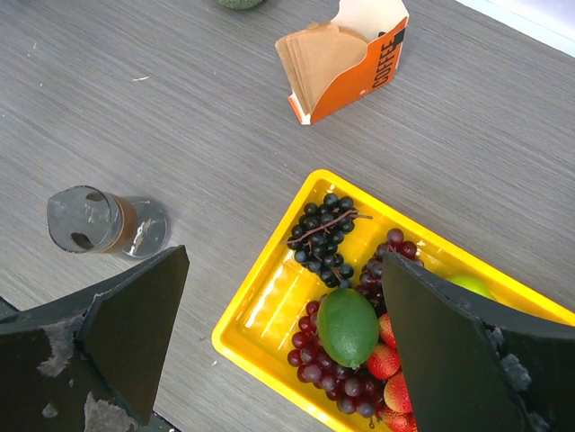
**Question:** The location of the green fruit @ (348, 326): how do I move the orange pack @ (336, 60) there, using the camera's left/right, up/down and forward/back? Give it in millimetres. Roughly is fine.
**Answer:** right: 0 millimeters; down: 304 millimeters; back: 85 millimeters

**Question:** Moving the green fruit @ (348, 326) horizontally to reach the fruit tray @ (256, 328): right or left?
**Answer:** left

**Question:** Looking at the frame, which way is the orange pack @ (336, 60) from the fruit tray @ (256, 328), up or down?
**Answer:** up

